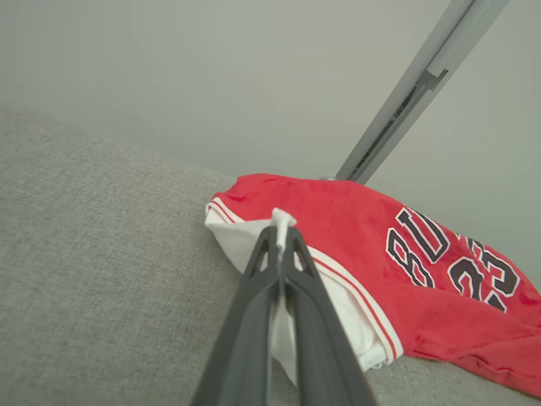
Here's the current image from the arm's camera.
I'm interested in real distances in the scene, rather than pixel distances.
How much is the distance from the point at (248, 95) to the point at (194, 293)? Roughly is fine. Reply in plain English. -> approx 422 mm
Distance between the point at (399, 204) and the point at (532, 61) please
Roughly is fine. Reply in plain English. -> The distance is about 407 mm.
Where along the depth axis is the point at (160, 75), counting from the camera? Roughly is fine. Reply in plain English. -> About 496 mm.
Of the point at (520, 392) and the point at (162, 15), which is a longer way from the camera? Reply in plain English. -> The point at (162, 15) is further.
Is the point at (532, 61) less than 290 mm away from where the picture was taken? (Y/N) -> N
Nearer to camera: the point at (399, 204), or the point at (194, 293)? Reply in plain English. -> The nearer one is the point at (194, 293).
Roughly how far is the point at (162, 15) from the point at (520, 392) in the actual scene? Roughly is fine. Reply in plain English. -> Straight line: 616 mm.
